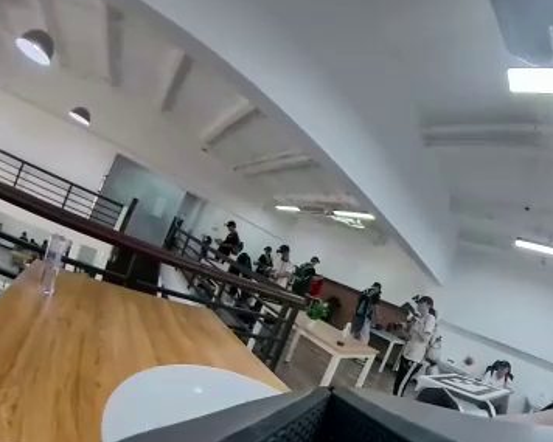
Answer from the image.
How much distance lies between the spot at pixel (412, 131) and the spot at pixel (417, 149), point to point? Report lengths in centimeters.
Close to 23.6 cm.
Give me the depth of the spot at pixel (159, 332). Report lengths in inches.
Roughly 31.7 in from the viewpoint.
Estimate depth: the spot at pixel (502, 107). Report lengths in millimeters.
Somewhere near 1592 mm.
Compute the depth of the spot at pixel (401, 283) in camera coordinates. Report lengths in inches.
I'd say 165.1 in.
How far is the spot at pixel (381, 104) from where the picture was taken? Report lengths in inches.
Its depth is about 81.5 in.
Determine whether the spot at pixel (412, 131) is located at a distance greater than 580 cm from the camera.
No
